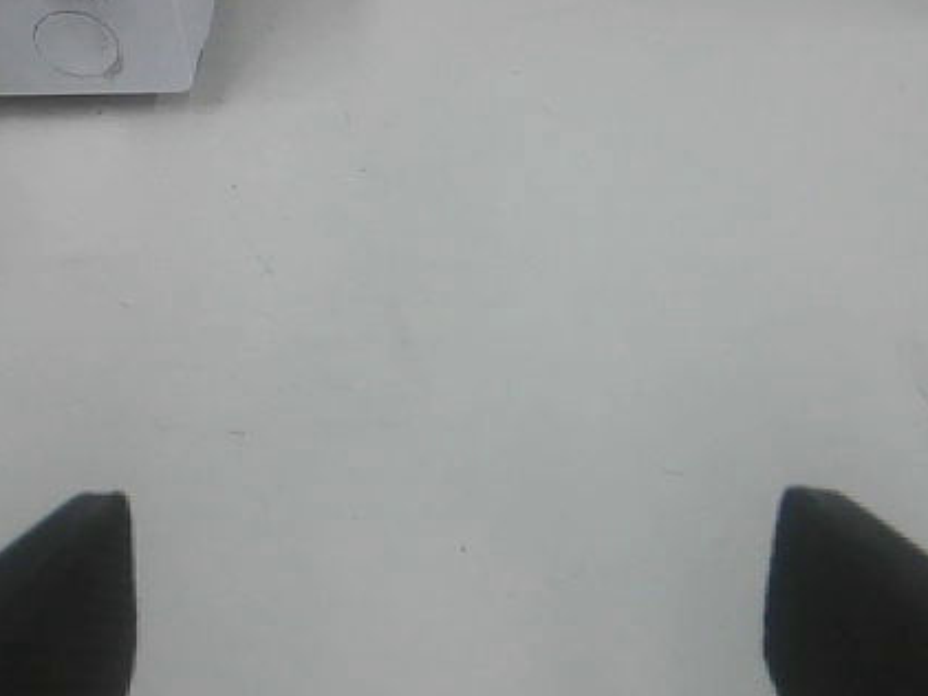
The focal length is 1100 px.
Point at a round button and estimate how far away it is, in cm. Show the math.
Location: (80, 45)
Edge pixels: (36, 44), (117, 44)
Span in pixels = 117 − 36 = 81 px
Actual span ≈ 3.5 cm
Depth = focal length × actual span / span in pixels = 1100 × 3.5 / 81 = 47.5 cm
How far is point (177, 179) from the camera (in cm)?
50.2
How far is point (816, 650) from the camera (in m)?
0.108
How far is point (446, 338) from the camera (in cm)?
44.6
